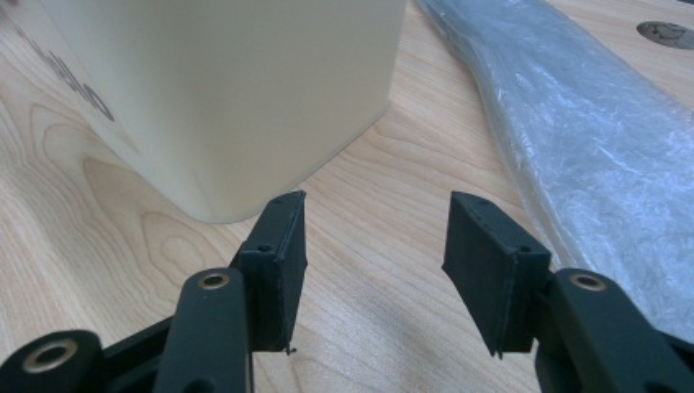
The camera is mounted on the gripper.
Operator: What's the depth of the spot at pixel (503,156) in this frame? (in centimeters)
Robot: About 17.6 centimeters from the camera.
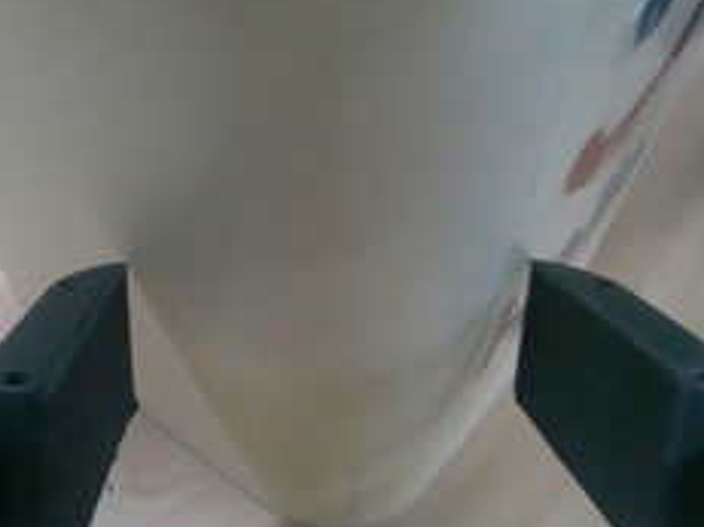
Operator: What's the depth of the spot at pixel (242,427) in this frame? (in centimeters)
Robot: About 11.4 centimeters from the camera.
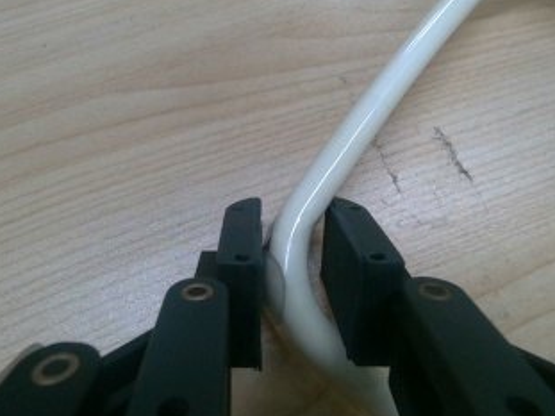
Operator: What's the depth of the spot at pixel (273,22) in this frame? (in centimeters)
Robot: About 14.1 centimeters from the camera.
